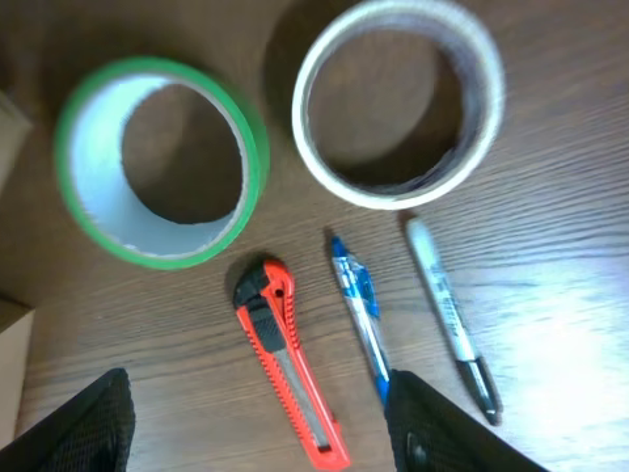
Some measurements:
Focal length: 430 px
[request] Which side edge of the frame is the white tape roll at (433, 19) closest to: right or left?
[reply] right
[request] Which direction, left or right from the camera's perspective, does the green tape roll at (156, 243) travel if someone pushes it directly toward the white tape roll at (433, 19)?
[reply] right
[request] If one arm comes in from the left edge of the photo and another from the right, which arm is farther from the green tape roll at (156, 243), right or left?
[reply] right
